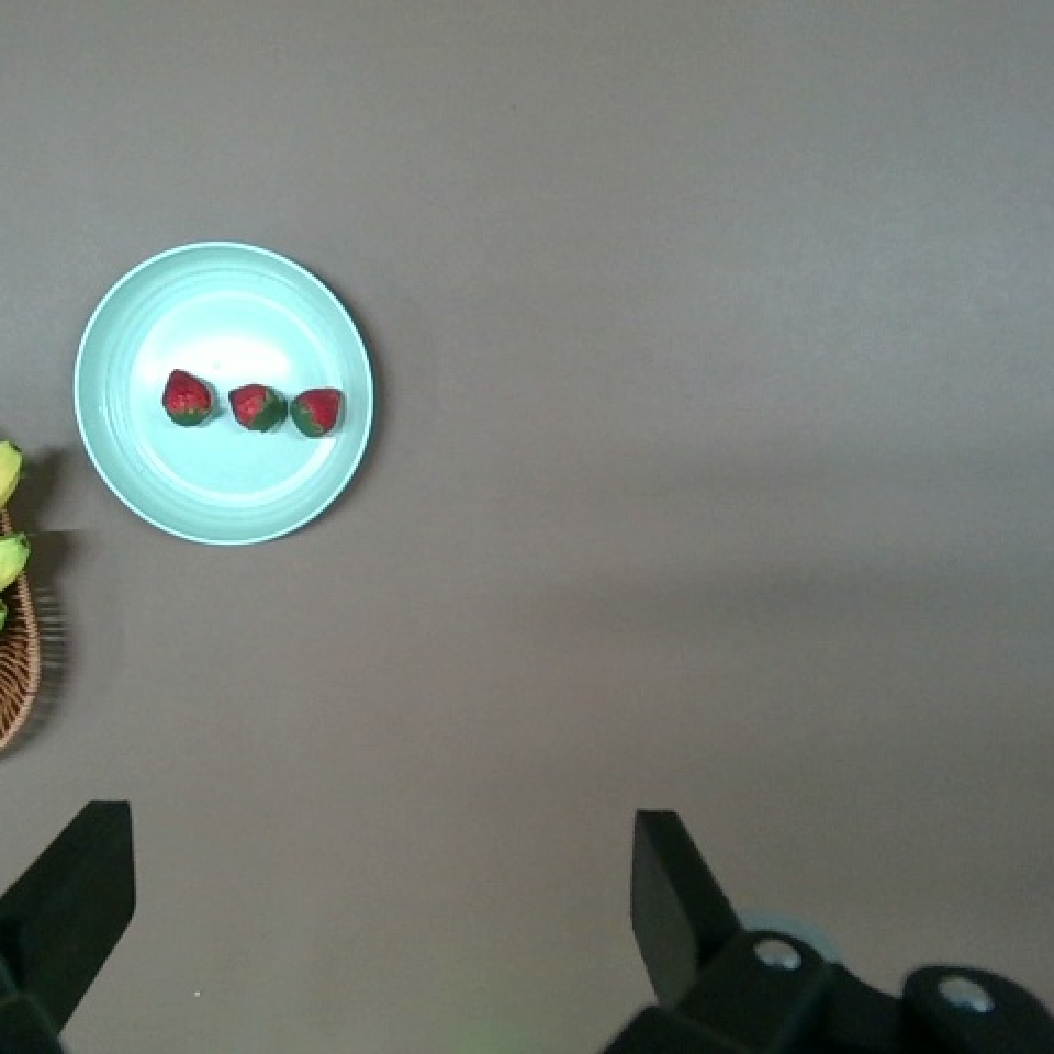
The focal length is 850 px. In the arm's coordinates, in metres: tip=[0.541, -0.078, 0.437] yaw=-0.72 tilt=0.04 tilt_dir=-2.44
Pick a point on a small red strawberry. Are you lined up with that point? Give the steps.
Small red strawberry: pixel (258, 405)
Spot straight below the gripper: (427, 542)
Offset right in the picture ≈ -0.108 m
Offset up in the picture ≈ 0.097 m
Picture right, in the arm's axes = (cos(yaw), sin(yaw)) = (cos(-0.72), sin(-0.72)) = (0.752, -0.659)
Picture up, in the arm's axes = (-sin(yaw), cos(yaw)) = (0.659, 0.752)
Move = offset right × picture right + offset up × picture up = -0.108 × (0.752, -0.659) + 0.097 × (0.659, 0.752) = (-0.017, 0.144) m
New position = tip + move = (0.541, -0.078) + (-0.017, 0.144) = (0.524, 0.066) m
Length of the move = √((-0.017)² + 0.144²) = 0.145 m
Lined up (within 0.02 m)? 0.145 ≥ 0.02, so no
